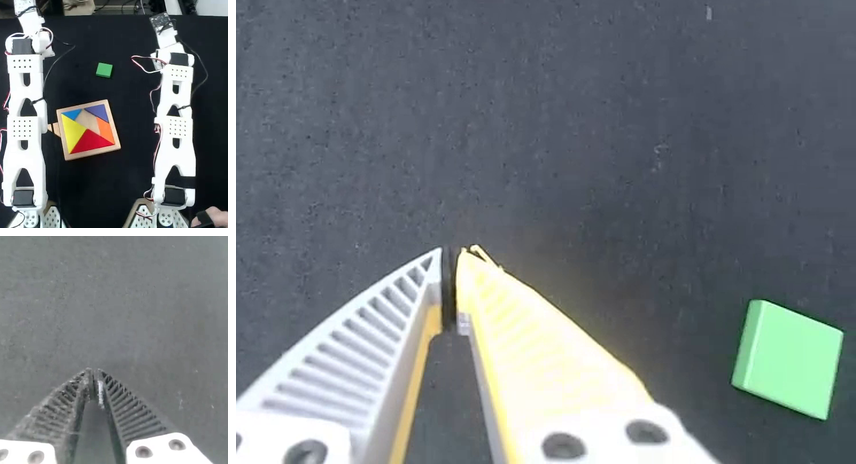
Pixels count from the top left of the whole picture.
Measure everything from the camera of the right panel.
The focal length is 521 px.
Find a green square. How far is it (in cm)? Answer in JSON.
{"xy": [788, 360], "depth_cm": 19.2}
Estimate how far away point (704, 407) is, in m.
0.19
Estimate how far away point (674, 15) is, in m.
0.22
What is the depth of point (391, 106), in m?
0.20
